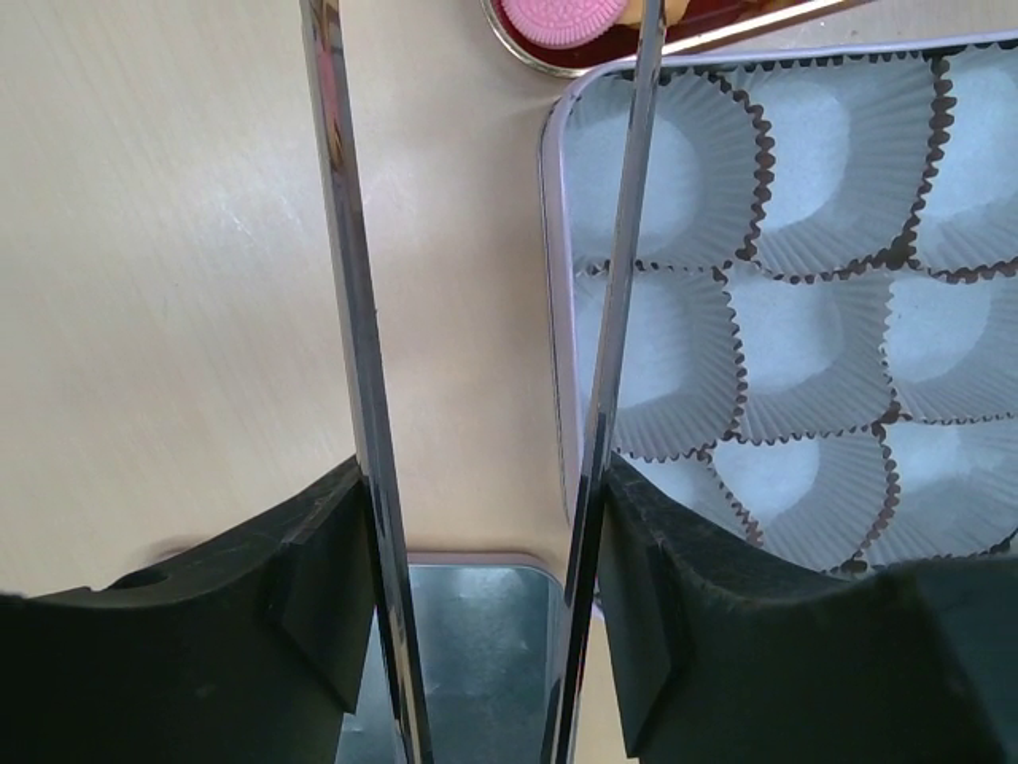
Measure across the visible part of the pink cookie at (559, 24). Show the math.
Real span ≈ 3.1 cm
Opposite edges: (512, 24), (613, 24)
Span in pixels = 613 − 512 = 101 px
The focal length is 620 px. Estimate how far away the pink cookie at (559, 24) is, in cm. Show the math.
Distance = focal length × real span / span in pixels = 620 × 3.1 / 101 = 19.0 cm
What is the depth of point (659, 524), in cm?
9.4
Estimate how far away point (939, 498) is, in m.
0.250
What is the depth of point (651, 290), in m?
0.205
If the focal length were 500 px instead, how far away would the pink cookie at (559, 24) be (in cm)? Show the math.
Distance = focal length × real span / span in pixels = 500 × 3.1 / 101 = 15.3 cm
